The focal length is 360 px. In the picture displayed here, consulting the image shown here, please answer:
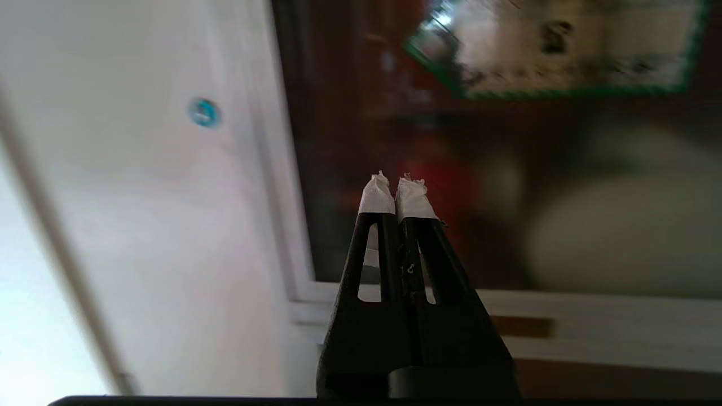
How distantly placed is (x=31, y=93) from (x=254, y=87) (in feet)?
2.004

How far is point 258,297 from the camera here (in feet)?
2.686

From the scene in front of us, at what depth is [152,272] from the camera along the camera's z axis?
842 mm

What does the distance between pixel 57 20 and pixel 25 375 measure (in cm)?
100.9

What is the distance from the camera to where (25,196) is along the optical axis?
80.9 cm

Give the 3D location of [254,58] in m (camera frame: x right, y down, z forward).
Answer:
(-0.120, -0.162, 0.403)

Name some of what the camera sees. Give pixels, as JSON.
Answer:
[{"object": "door", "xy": [507, 141]}, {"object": "sticker", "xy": [564, 51]}]

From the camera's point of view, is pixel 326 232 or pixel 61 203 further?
pixel 61 203

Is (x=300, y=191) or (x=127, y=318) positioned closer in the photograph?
(x=300, y=191)

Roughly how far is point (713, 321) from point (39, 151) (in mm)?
1179

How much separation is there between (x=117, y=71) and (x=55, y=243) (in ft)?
1.570

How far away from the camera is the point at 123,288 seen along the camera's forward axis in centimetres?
87.9

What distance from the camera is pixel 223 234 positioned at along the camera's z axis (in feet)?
2.521

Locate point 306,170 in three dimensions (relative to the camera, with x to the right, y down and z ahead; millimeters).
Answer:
(-71, -43, 467)

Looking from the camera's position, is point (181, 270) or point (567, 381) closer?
point (567, 381)

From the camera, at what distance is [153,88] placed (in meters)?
0.666

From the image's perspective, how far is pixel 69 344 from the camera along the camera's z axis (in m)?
0.951

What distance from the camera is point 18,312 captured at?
0.930 m
